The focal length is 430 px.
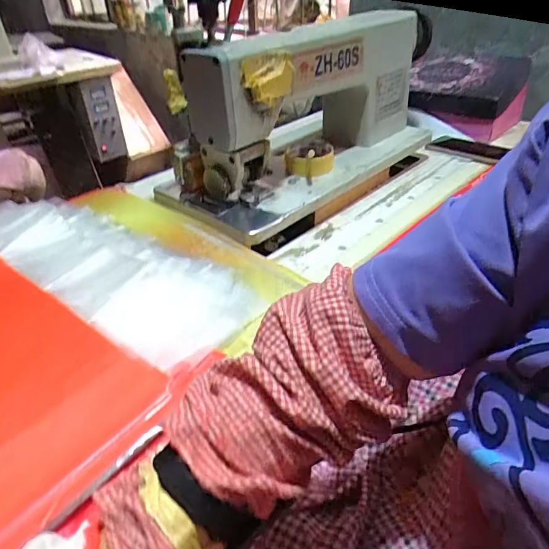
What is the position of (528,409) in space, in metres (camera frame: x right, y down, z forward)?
(0.124, 0.066, 0.210)

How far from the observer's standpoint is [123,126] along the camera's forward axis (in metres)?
2.198

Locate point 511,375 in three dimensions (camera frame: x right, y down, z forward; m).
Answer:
(0.122, 0.052, 0.221)

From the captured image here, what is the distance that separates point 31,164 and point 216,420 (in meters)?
1.675

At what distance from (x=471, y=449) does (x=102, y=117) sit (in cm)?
225.1

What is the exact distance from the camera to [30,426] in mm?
329

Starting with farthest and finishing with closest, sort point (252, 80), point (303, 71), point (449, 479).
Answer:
1. point (303, 71)
2. point (252, 80)
3. point (449, 479)

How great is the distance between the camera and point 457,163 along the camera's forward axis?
0.865 meters

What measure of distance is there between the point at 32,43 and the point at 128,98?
1.681 feet

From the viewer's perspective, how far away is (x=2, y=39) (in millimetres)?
1796

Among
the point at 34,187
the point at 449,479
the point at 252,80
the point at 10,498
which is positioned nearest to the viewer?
the point at 10,498

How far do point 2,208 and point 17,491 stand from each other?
459 millimetres

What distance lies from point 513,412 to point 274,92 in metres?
0.508

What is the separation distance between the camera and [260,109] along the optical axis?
0.561 metres

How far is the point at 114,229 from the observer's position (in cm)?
61.7

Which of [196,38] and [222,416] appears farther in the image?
[196,38]

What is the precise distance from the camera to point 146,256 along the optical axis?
512mm

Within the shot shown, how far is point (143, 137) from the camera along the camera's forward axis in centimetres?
234.3

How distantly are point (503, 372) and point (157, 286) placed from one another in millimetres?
353

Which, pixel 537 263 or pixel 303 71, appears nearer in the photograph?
pixel 537 263

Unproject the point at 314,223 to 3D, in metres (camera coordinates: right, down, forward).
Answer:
(0.064, -0.082, 0.691)

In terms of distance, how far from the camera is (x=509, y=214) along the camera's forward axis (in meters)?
0.216

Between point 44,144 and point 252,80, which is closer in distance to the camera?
point 252,80
